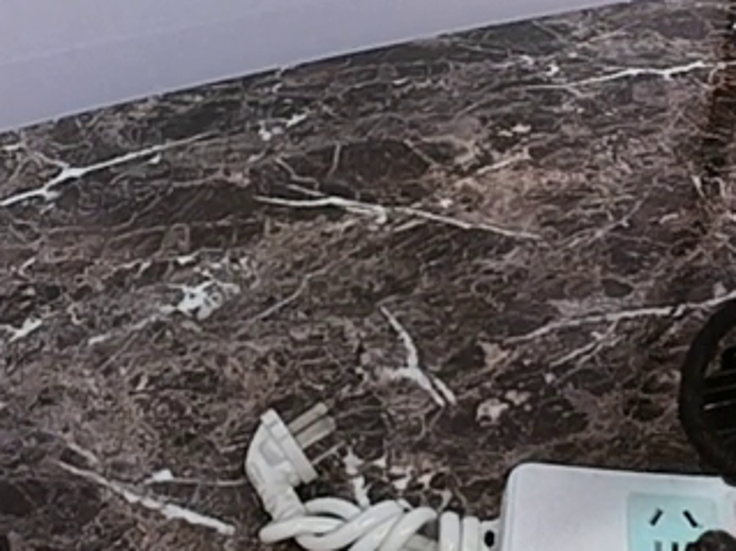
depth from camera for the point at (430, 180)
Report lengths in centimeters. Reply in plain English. Looking through the camera, the point at (430, 180) is about 48.9 cm away.
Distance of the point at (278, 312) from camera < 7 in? No.
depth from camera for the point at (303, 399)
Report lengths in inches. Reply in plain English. From where the picture was taken, the point at (303, 399) is about 13.9 in away.
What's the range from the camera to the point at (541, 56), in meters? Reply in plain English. The point at (541, 56) is at a depth of 0.636 m.
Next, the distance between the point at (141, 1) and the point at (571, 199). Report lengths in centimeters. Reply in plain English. Between the point at (141, 1) and the point at (571, 199), the distance is 35.4 cm.
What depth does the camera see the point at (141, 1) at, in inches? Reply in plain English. The range from the camera to the point at (141, 1) is 22.3 in.
